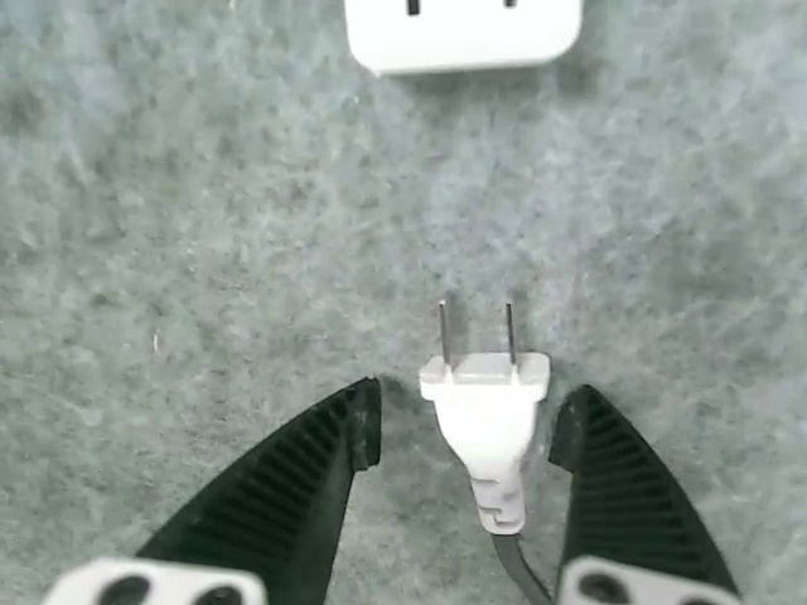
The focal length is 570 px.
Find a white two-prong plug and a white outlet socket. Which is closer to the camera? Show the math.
White two-prong plug: pixel (488, 406), depth ≈ 11.2 cm
White outlet socket: pixel (465, 28), depth ≈ 7.3 cm
Comparison: 7.3 < 11.2
Closer to the camera: white outlet socket
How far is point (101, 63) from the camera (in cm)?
10.1
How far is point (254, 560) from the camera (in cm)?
8.1
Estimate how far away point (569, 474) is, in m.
0.131
